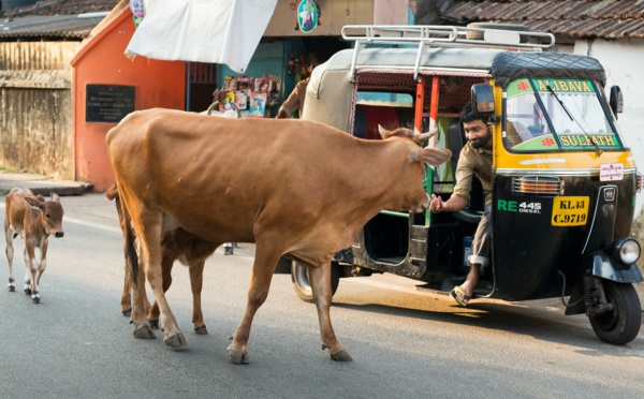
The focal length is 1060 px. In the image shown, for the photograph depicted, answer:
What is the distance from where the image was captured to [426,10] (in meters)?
14.1

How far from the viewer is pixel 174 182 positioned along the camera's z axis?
7.45 metres

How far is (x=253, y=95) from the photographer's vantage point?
53.4 feet

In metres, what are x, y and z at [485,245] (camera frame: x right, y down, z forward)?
(1.29, 0.36, 8.34)

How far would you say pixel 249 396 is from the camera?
646 cm

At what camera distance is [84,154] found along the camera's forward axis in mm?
18234

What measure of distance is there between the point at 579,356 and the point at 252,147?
2.86 meters

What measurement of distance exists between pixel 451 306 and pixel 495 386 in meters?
2.89

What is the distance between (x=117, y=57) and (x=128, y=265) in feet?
34.7

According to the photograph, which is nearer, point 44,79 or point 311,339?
point 311,339

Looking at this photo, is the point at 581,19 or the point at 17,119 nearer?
the point at 581,19

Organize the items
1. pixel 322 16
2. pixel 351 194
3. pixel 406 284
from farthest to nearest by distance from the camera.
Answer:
pixel 322 16
pixel 406 284
pixel 351 194

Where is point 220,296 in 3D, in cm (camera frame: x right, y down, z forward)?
(-93, 89, 974)

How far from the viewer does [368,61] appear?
9242mm

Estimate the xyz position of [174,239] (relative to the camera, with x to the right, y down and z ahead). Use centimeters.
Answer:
(-111, 30, 797)

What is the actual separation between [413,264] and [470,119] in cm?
131

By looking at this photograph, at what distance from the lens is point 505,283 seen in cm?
820

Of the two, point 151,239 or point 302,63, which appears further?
point 302,63

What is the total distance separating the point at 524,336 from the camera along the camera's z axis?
8492 millimetres

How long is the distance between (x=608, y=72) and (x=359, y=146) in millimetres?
5518

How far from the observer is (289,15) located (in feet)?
51.4

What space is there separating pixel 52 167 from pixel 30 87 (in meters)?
1.58

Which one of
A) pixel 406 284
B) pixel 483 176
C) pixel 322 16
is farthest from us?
pixel 322 16
